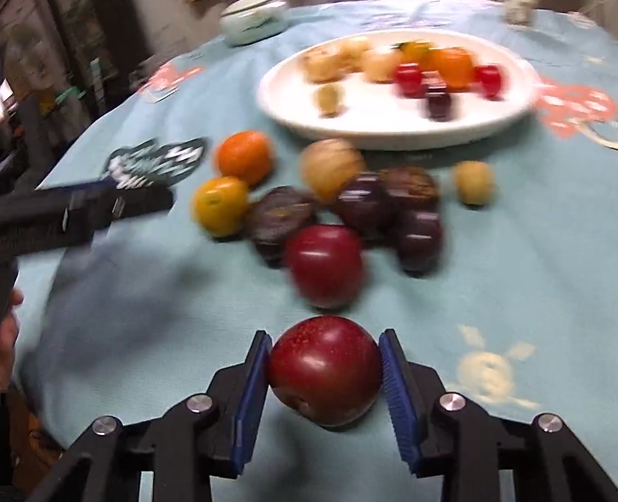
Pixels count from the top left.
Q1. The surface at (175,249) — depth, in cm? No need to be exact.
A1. 22cm

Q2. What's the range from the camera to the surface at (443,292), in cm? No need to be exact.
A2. 15cm

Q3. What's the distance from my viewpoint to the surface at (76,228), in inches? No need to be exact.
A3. 4in

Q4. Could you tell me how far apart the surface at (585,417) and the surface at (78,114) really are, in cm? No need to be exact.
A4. 235cm

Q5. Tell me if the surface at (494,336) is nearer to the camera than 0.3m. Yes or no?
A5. yes

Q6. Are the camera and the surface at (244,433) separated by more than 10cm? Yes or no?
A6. no

